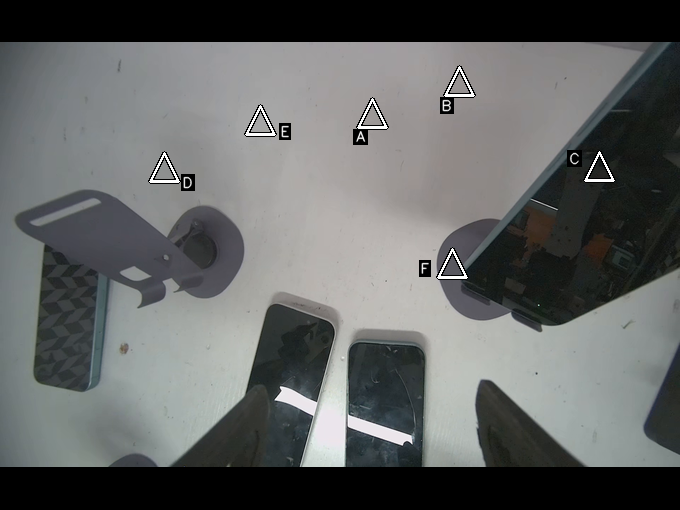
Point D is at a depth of 9.8 inches.
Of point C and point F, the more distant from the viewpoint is point F.
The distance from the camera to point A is 9.1 inches.
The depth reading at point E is 9.5 inches.
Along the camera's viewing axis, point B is 8.9 inches out.
